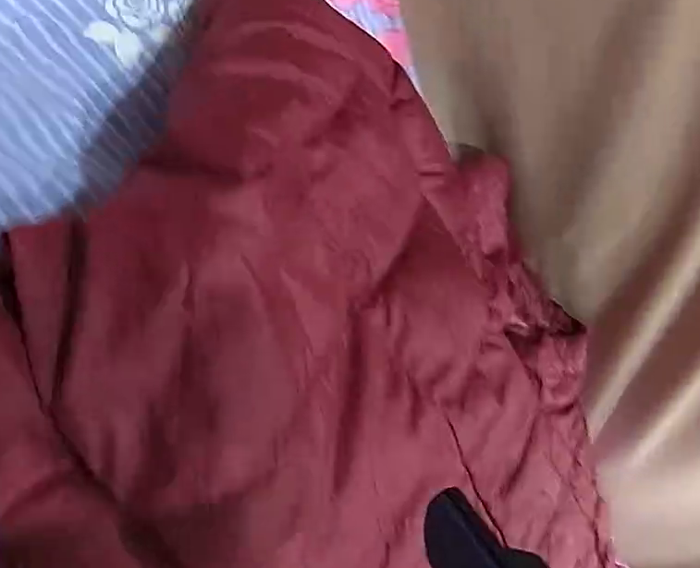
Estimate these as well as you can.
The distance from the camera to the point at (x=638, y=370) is 14.5 inches.
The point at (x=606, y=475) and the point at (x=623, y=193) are 10.3 inches apart.
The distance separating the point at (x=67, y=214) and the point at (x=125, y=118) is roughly 1.7 inches.
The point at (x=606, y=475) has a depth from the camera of 17.5 inches.
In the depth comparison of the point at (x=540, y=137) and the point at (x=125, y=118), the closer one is the point at (x=125, y=118).
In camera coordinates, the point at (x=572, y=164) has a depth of 12.3 inches.
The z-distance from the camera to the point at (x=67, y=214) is 5.7 inches.
